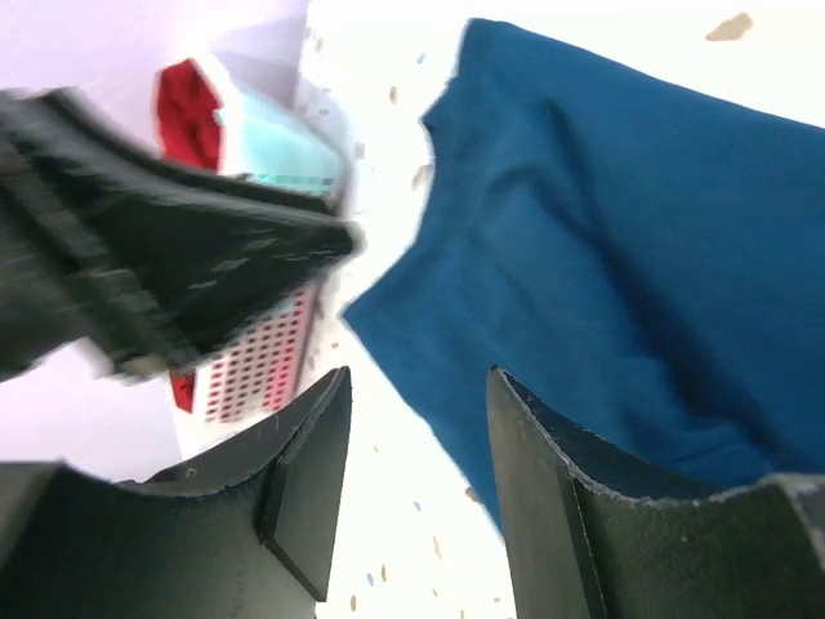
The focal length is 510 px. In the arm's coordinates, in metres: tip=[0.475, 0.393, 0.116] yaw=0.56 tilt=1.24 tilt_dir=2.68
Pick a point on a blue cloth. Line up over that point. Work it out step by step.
Blue cloth: at (616, 248)
Going straight down, the gripper lands at: (605, 371)
Gap right in the picture ~ 0.007 m
Gap up in the picture ~ 0.047 m
Picture right, in the arm's axes = (cos(yaw), sin(yaw)) = (cos(0.56), sin(0.56)) = (0.847, 0.531)
Picture up, in the arm's axes = (-sin(yaw), cos(yaw)) = (-0.531, 0.847)
Move = gap right * picture right + gap up * picture up = 0.007 * (0.847, 0.531) + 0.047 * (-0.531, 0.847) = (-0.019, 0.044) m
Goal = tip + move = (0.475, 0.393) + (-0.019, 0.044) = (0.456, 0.437) m
Distance to move = sqrt((-0.019)**2 + 0.044**2) = 0.048 m
Lined up to begin with (within 0.02 m)? 0.048 >= 0.02, so no
